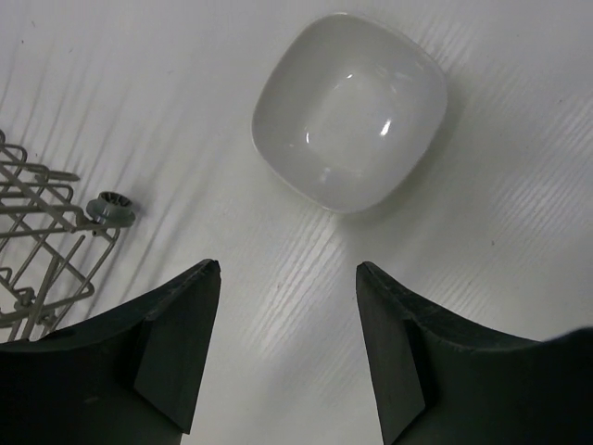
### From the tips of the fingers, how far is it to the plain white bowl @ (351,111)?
0.144 m

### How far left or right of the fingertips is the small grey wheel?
0.135 m left

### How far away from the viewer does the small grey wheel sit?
0.273 m

